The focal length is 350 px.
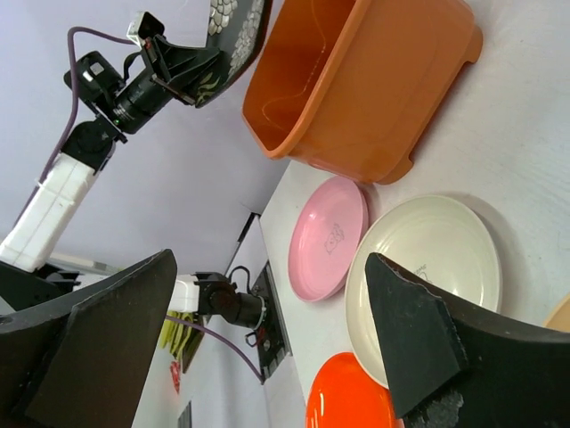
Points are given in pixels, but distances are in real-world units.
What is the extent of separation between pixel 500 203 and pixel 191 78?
0.42 meters

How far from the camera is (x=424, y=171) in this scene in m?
0.42

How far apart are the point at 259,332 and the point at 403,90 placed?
19.92 inches

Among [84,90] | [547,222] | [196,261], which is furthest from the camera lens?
[196,261]

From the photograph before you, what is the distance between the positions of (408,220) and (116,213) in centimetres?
72.5

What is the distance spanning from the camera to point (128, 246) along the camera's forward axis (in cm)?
91.6

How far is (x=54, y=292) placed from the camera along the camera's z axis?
0.52 metres

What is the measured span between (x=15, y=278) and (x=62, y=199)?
129 mm

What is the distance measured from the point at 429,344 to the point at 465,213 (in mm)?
279

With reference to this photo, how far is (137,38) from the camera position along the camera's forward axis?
530mm

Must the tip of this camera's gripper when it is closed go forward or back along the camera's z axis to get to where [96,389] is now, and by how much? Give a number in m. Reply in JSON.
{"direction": "back", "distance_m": 0.062}

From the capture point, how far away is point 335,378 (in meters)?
0.43

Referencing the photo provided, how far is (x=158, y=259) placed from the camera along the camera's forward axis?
13.1 centimetres

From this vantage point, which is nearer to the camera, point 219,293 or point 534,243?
point 534,243

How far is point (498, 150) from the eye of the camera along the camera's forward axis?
0.34m

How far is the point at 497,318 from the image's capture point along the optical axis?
0.266ft

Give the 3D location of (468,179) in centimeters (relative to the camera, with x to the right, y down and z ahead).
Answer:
(18.9, -4.1, 35.9)

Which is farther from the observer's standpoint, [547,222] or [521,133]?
[521,133]

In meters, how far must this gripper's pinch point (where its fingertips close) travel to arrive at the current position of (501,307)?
0.24

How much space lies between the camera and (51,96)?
69.0 cm

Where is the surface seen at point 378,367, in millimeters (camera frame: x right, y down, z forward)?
(97, 155, 363)

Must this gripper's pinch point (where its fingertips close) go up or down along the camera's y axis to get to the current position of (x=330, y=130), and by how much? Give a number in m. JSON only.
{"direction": "up", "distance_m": 0.113}

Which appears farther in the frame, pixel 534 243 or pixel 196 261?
pixel 196 261

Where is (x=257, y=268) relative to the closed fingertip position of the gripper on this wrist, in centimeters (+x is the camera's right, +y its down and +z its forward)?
(-5.7, 9.7, 65.7)

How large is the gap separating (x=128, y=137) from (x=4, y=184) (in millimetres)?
282

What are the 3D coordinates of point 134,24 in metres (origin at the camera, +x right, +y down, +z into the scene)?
(-0.236, -0.305, 0.540)

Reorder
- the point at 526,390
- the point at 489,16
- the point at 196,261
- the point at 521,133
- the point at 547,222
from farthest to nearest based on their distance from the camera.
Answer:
the point at 196,261 → the point at 489,16 → the point at 521,133 → the point at 547,222 → the point at 526,390
